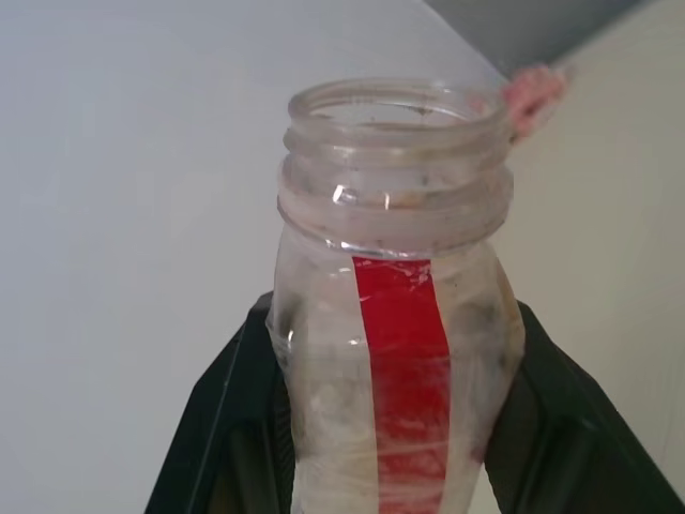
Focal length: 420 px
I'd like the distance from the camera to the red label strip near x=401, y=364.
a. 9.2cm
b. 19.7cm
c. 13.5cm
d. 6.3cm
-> d. 6.3cm
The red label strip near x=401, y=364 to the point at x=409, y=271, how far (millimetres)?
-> 15mm
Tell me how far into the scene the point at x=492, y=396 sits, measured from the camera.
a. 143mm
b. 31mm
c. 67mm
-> c. 67mm
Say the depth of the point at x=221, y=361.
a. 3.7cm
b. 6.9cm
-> b. 6.9cm
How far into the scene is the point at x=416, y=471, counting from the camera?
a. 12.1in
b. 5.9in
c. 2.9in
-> c. 2.9in
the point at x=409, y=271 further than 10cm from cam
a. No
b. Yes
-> a. No
